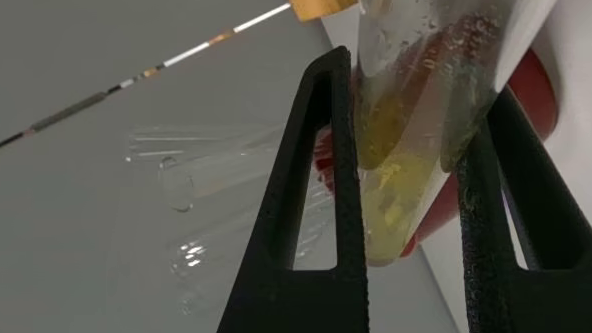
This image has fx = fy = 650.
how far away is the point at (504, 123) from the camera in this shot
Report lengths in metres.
The camera is 0.106 m from the point at (504, 123).
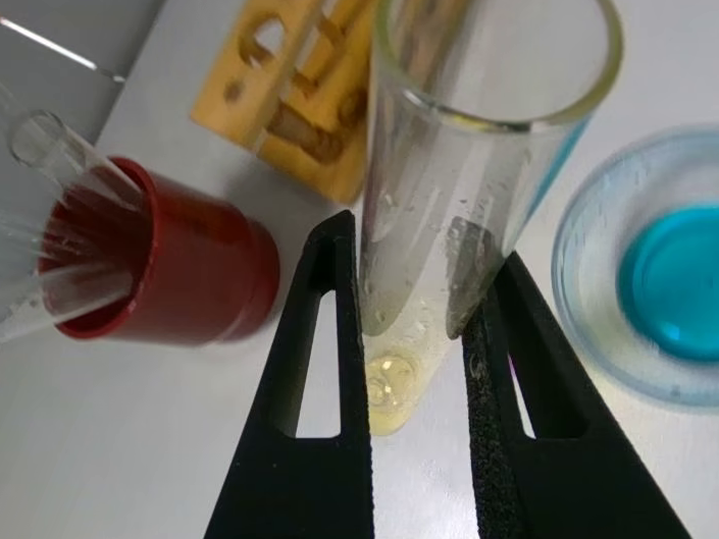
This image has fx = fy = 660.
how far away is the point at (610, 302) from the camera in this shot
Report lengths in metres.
The camera is 0.255 m from the point at (610, 302).
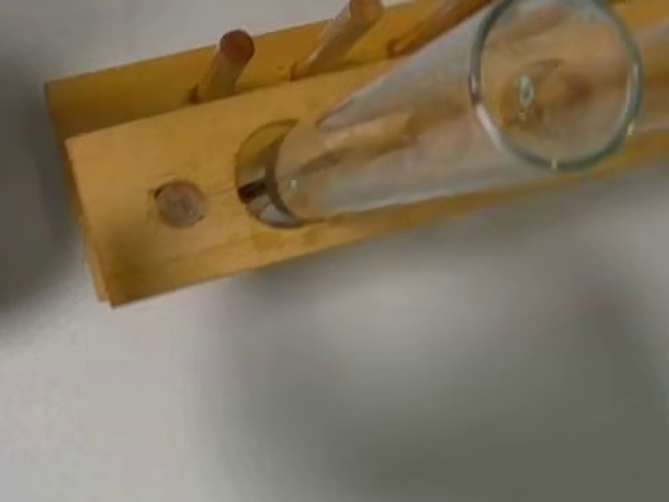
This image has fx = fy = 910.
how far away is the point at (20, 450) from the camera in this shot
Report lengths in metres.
The camera is 0.250 m from the point at (20, 450).
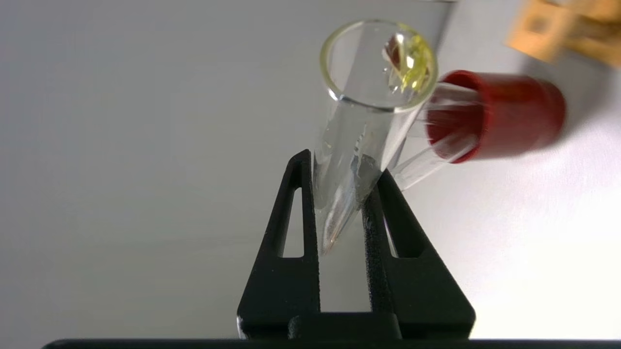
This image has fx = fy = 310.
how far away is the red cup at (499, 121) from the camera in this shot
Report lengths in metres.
The camera is 0.248 m from the red cup at (499, 121).
